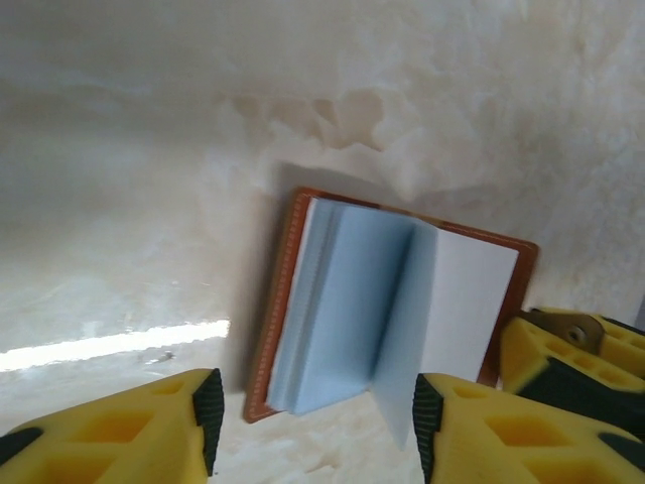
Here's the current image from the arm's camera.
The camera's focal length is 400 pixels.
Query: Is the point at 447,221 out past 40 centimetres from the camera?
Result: no
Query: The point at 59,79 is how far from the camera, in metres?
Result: approximately 0.114 metres
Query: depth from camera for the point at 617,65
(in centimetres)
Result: approximately 32.1 centimetres
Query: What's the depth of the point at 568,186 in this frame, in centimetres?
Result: approximately 32.7 centimetres
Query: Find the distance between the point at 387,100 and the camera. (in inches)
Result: approximately 7.4 inches
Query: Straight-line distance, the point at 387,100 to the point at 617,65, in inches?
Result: approximately 10.4 inches
